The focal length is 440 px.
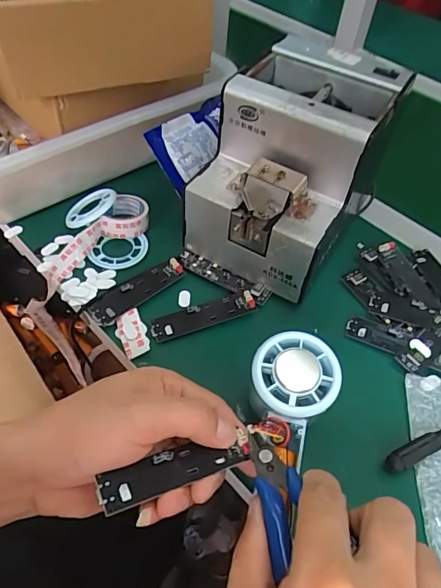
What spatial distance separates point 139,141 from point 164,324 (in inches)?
8.13

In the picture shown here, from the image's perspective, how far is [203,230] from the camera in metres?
0.400

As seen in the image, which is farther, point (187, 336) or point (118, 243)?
point (118, 243)

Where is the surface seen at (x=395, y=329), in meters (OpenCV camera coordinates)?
(0.153, 0.031, 0.385)

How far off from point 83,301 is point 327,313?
8.50 inches

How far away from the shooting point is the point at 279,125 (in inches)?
13.73

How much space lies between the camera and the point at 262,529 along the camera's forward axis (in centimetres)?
22.7

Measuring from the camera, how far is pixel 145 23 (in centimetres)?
39.6

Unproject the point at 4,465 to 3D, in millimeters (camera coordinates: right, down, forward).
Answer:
(-117, 93, 239)

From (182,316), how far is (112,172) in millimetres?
198

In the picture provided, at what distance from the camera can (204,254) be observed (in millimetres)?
420

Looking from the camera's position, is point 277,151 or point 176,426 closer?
point 176,426

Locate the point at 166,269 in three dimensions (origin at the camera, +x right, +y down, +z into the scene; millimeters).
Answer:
(-50, -23, 410)

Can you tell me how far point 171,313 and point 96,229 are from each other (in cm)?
11.3

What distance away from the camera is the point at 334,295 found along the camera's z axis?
412mm

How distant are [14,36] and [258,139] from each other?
364 millimetres

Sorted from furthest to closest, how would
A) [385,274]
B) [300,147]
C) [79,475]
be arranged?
[385,274], [300,147], [79,475]

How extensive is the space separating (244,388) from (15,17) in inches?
18.79

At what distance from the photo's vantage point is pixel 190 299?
39.4cm

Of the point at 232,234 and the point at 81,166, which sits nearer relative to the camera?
the point at 232,234

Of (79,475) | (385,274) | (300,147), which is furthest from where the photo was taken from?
(385,274)

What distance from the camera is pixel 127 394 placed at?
25.3 cm

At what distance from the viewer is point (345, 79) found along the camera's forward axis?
382 millimetres
